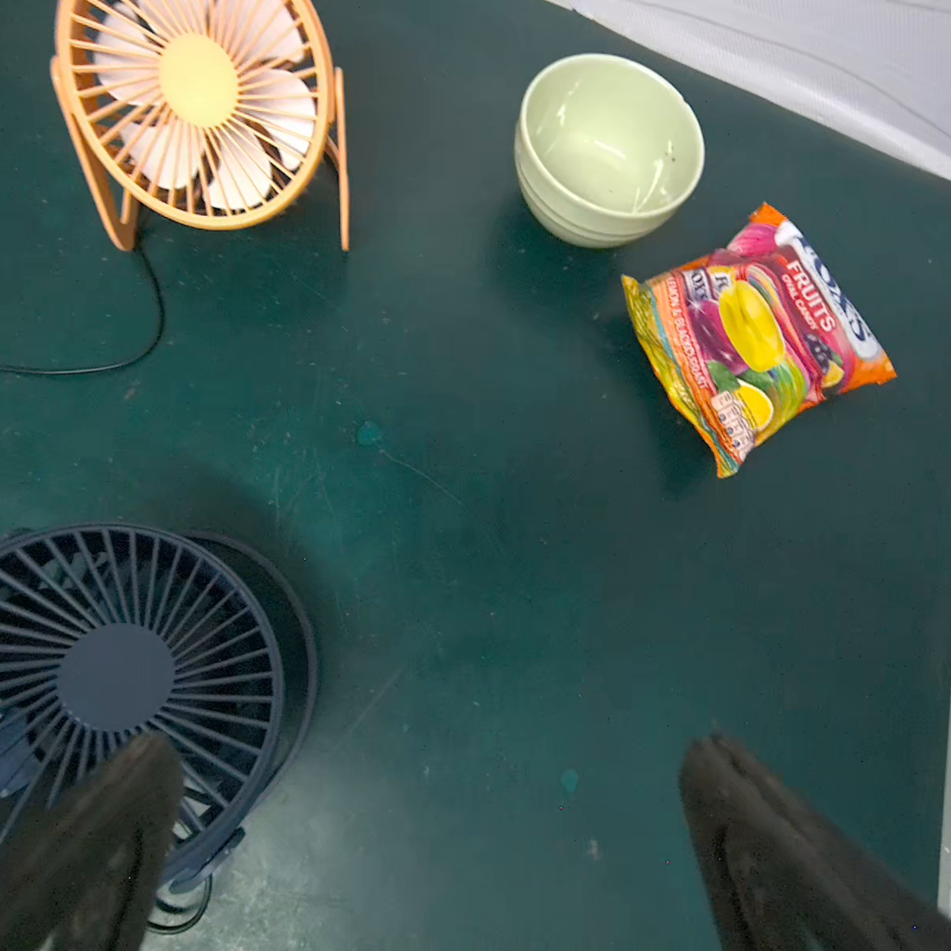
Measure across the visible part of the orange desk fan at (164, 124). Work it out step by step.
Actual size ~ 14.3 cm
Edge pixels: (67, 125), (344, 124)
Size in pixels = sqrt((344 - 67)**2 + (125 - 124)**2) = 277 px
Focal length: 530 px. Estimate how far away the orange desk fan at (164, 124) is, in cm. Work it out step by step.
Distance = focal length * actual size / size in pixels = 530 * 14.3 / 277 = 27.4 cm
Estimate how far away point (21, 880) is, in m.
0.060
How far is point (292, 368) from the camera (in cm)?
33.9
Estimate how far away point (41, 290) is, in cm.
33.5
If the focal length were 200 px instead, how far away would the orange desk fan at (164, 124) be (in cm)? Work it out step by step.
Distance = focal length * actual size / size in pixels = 200 * 14.3 / 277 = 10.3 cm
